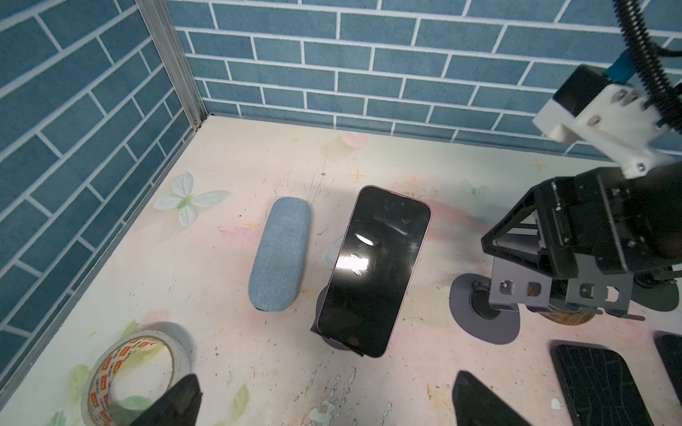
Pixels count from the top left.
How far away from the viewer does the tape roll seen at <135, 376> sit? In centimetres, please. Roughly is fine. The distance between the lens and the tape roll seen at <135, 376> is 25 cm.
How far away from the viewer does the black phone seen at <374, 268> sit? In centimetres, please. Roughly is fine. The distance between the lens and the black phone seen at <374, 268> is 24 cm.
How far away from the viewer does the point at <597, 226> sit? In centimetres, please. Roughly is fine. The distance between the lens and the point at <597, 226> is 17 cm.
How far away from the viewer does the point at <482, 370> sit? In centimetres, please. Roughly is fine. The distance between the lens and the point at <482, 370> is 28 cm.
